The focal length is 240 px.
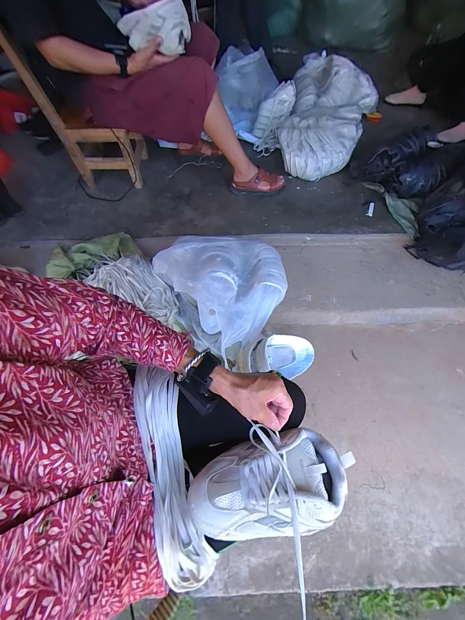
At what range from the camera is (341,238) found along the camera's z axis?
3.804 feet

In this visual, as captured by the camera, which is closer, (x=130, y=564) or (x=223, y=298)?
(x=130, y=564)

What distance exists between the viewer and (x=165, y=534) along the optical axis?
336 mm

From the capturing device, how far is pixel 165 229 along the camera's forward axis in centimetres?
118.1

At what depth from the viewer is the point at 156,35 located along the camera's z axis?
1021 mm

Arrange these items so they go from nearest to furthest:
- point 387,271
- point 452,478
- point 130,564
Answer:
point 130,564 < point 452,478 < point 387,271

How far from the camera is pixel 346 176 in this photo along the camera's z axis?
1.462 metres

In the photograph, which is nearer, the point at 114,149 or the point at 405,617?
the point at 405,617

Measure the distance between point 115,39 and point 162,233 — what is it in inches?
28.09

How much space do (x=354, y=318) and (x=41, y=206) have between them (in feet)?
5.162

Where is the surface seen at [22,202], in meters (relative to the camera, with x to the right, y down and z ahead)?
(-1.056, -0.539, 1.223)

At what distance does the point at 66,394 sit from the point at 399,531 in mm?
928

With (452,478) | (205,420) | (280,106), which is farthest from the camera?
(280,106)

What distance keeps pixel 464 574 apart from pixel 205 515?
0.816 m

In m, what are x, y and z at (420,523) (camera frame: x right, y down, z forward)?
(0.528, 0.599, 0.683)

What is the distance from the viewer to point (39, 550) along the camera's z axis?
0.633 feet

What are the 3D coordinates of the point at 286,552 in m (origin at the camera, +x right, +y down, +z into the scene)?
(0.145, 0.649, 0.652)

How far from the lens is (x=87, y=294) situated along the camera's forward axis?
0.302 metres

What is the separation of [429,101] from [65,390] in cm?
298.8

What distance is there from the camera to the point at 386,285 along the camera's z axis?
1.021m

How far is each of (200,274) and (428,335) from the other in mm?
907

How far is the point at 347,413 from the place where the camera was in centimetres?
81.0

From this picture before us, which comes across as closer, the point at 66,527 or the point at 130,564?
the point at 66,527
